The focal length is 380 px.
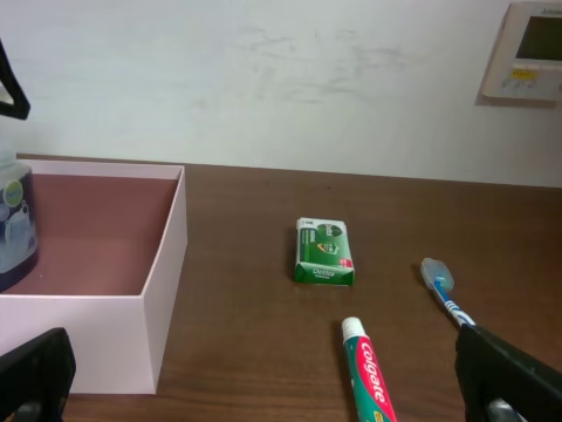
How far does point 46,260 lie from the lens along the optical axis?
37.0 centimetres

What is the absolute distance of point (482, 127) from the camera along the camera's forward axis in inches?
24.28

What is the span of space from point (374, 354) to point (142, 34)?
503 millimetres

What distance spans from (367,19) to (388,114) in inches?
5.56

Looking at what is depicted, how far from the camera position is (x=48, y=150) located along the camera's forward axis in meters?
0.60

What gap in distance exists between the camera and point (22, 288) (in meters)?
0.33

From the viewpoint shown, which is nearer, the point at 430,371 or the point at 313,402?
the point at 313,402

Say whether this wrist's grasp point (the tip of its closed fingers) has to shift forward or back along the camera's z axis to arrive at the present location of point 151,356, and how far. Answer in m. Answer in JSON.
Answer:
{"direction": "forward", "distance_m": 0.145}

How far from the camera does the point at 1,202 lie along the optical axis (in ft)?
0.97

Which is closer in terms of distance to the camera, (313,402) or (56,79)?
(313,402)

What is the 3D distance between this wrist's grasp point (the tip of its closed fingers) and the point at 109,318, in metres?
0.15

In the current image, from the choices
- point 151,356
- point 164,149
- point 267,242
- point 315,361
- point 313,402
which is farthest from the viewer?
point 164,149

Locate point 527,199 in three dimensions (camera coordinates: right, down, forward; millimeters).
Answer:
(383, -17, 615)

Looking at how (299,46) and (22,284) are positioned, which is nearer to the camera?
(22,284)

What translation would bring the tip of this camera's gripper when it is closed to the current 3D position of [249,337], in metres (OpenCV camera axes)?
(-0.019, 0.070, 0.219)

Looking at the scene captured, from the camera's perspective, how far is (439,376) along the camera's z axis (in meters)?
0.30

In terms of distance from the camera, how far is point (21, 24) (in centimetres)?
50.6

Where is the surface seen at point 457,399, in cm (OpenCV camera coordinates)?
(12.7, 13.7, 28.3)

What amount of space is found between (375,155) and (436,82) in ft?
0.45

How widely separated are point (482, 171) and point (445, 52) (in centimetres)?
21.2

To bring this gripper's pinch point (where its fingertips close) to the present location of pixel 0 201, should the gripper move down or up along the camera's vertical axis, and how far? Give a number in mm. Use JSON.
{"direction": "up", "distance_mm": 43}

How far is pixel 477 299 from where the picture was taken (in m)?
0.39

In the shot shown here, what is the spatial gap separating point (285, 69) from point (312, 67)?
0.04 meters

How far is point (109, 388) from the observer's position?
0.25m

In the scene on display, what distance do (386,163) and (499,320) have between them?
0.33m

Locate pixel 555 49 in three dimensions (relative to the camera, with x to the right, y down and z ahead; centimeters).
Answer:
(39.4, -23.2, 57.0)

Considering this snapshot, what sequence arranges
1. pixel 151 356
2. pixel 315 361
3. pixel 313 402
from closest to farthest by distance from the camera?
1. pixel 151 356
2. pixel 313 402
3. pixel 315 361
